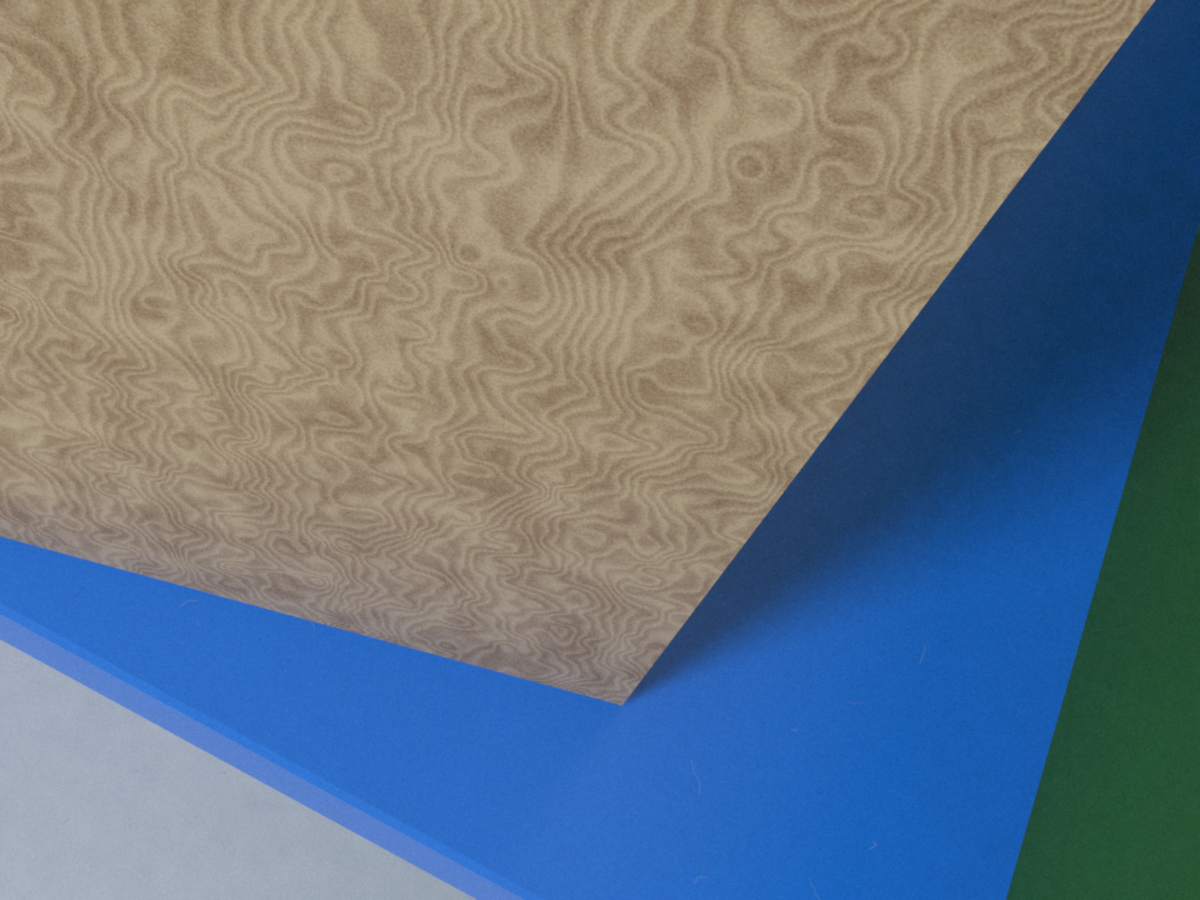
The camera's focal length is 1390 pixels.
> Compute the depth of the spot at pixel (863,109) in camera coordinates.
188 millimetres
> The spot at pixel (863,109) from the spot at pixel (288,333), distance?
123 millimetres
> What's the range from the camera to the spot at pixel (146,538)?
358 millimetres
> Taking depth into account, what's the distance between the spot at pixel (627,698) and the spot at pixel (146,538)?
136 millimetres
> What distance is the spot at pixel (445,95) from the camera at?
201 millimetres
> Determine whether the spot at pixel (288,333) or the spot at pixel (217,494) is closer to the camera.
the spot at pixel (288,333)
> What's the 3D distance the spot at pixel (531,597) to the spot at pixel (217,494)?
79 millimetres
